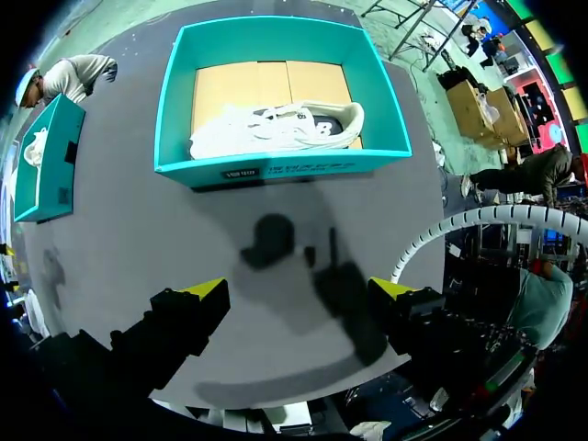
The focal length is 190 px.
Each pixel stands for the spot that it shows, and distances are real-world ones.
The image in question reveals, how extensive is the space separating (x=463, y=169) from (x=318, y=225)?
215.9 cm

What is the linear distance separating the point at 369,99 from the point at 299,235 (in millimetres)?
305

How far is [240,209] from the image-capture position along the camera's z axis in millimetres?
343

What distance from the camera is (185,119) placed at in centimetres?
27.9

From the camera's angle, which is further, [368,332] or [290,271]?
[368,332]

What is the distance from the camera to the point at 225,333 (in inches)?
12.84

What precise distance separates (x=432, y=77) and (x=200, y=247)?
8.940 ft

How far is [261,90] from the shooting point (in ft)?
1.136

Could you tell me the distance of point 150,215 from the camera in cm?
30.3

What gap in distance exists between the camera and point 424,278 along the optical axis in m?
0.435

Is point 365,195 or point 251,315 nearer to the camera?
point 251,315

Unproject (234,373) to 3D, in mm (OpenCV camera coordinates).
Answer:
(-149, 383, 322)

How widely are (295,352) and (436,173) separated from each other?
59.9cm

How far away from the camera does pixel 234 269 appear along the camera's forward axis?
33.7 centimetres

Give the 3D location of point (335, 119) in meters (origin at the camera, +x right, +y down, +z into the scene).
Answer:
(0.069, -0.166, 0.322)

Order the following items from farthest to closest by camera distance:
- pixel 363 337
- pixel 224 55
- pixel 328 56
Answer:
pixel 363 337 > pixel 328 56 > pixel 224 55

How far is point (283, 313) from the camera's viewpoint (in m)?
0.353

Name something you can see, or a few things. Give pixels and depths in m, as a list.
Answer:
- white shoe [277,129]: 0.259 m
- table [139,239]: 0.296 m
